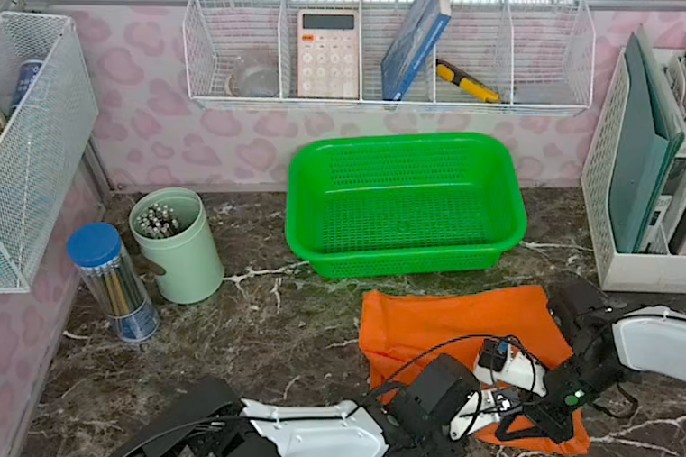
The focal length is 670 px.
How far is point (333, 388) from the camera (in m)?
0.98
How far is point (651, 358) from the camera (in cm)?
67.6
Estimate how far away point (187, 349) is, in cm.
102.7
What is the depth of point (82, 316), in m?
1.06
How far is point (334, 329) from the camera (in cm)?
104.2
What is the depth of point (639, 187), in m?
0.93
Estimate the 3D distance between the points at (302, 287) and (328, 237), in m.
0.11
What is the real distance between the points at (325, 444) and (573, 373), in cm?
37.3
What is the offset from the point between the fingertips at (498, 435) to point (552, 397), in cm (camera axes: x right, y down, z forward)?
5.5, -6.9, -7.3
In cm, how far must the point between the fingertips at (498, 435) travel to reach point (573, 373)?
15.1
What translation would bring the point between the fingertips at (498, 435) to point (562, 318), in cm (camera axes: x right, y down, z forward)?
7.3, -16.4, -5.3
